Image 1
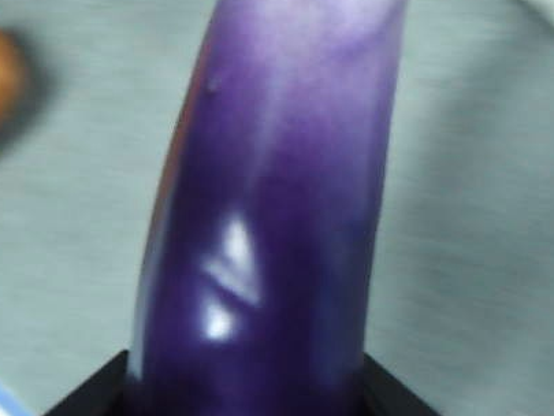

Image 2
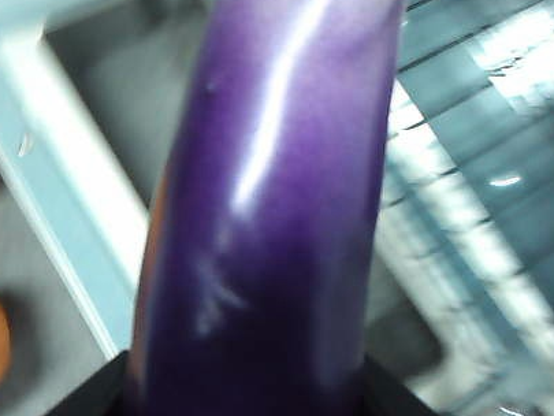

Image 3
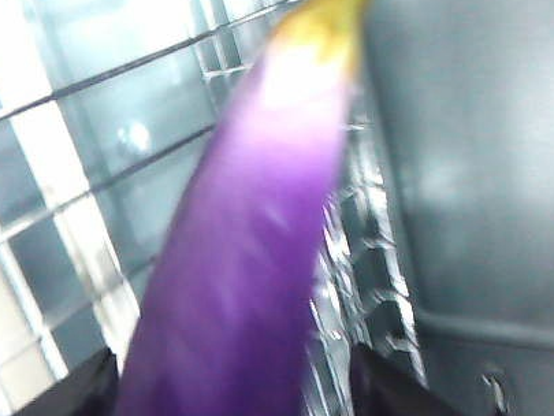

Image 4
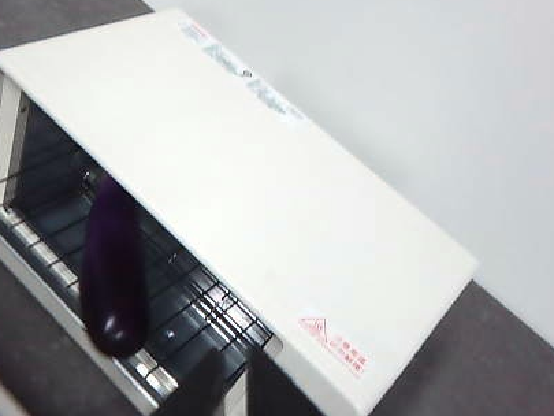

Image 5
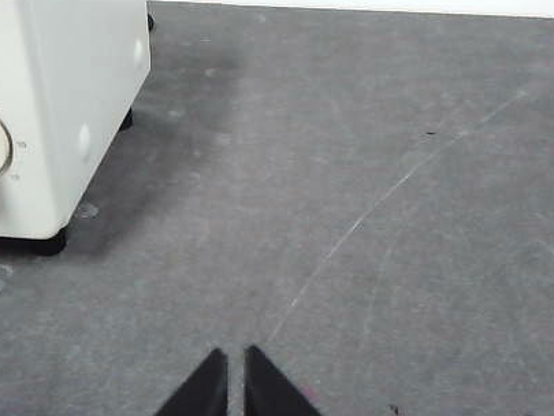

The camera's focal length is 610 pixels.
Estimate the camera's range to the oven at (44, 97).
0.247 m
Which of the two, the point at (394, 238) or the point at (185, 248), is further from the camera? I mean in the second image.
the point at (394, 238)
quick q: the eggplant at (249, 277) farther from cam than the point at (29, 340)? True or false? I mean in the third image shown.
false
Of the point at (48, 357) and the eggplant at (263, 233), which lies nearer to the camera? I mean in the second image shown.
the eggplant at (263, 233)
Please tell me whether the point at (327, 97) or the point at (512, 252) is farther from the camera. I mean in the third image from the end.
the point at (512, 252)
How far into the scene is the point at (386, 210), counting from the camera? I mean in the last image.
0.362 m
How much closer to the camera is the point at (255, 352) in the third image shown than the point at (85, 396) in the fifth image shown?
0.137 m
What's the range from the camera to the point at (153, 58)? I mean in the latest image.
0.539 m
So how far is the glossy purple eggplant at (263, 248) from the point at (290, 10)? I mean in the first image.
0.033 m
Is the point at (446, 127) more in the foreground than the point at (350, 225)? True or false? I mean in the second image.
false
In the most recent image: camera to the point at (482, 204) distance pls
0.370 m
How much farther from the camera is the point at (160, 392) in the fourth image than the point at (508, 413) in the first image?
0.188 m
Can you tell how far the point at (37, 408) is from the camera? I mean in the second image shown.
0.258 m
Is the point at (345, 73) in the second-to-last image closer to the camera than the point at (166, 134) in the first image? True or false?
false
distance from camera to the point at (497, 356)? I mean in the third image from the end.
0.341 m
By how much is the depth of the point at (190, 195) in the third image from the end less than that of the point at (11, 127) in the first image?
0.182 m
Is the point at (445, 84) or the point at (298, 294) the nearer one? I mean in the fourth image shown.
the point at (298, 294)
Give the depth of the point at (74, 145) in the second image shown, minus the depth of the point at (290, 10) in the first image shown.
0.213 m
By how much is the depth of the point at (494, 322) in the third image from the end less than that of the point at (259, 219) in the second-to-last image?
0.096 m
